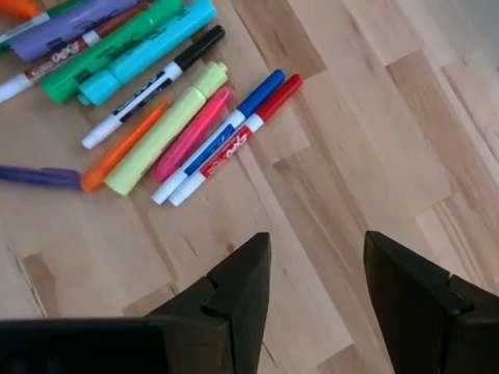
To line the gripper up with the purple marker at x=52, y=34 in its own frame, it must move 7.5cm up.
To be level with the purple marker at x=52, y=34, the gripper must still advance 17.8cm.
Reaching the blue marker at x=246, y=108 means the fingers travel 4.2cm left, 2.1cm up and 16.7cm forward.
Compared with the jaws, the purple marker at x=52, y=34 is off to the left.
